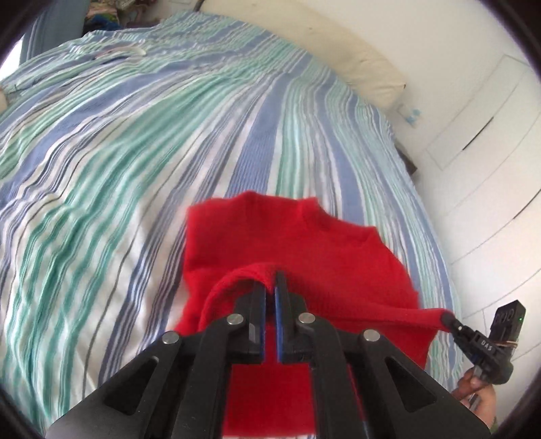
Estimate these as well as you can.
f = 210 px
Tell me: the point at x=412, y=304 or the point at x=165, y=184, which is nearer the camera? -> The point at x=165, y=184.
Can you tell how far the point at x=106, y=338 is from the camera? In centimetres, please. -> Approx. 11.1 centimetres.
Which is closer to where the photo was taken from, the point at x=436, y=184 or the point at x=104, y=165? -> The point at x=104, y=165.
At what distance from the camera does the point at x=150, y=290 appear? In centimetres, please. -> Approx. 15.6 centimetres.
